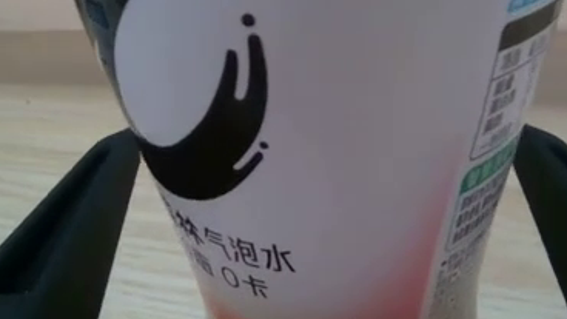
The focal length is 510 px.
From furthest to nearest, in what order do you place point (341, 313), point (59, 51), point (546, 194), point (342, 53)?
point (59, 51)
point (546, 194)
point (341, 313)
point (342, 53)

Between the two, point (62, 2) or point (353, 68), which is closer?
point (353, 68)

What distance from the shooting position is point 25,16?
538 millimetres

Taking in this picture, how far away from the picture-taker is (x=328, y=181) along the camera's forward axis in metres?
0.064

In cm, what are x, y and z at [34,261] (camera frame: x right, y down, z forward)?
(-4.2, 1.7, 8.4)

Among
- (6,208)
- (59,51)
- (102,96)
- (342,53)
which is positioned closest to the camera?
(342,53)

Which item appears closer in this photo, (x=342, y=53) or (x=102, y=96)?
(x=342, y=53)

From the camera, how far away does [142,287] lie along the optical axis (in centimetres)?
20.9

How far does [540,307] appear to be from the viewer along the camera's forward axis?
17.6cm

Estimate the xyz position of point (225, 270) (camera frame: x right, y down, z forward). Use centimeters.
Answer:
(-0.9, 1.8, 8.1)

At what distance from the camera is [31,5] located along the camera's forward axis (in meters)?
0.528

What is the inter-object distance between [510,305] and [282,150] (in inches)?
5.97

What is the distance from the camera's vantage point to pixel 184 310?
7.71 inches

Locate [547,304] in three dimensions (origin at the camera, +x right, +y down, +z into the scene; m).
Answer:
(0.093, 0.052, 0.177)

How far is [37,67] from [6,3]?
15.3 cm

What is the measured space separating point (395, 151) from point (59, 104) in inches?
14.08

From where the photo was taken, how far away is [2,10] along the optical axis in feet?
1.792

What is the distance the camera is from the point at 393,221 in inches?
2.71

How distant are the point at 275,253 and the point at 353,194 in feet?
0.051

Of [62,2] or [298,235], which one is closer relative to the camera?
[298,235]

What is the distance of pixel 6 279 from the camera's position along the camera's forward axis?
0.080m

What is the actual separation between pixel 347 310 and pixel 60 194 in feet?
0.190

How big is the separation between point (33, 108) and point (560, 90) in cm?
35.3
